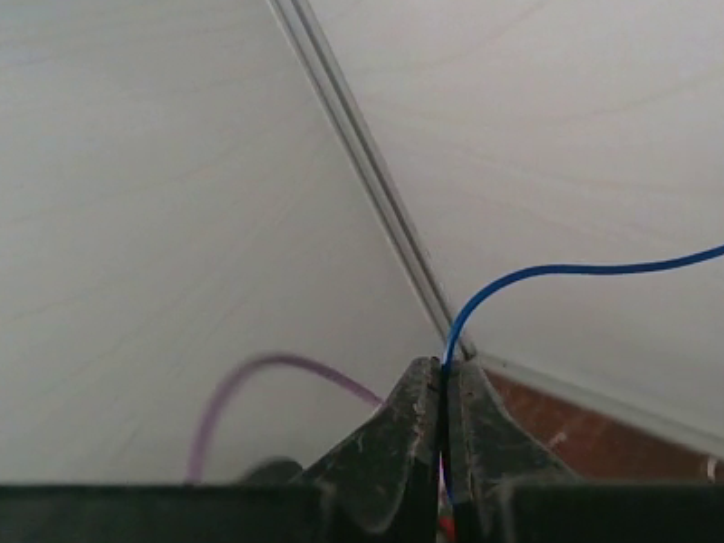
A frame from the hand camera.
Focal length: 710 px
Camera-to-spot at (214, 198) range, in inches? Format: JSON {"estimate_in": 34.0}
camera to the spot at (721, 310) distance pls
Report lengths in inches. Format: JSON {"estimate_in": 24.3}
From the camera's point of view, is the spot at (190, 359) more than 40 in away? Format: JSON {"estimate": false}
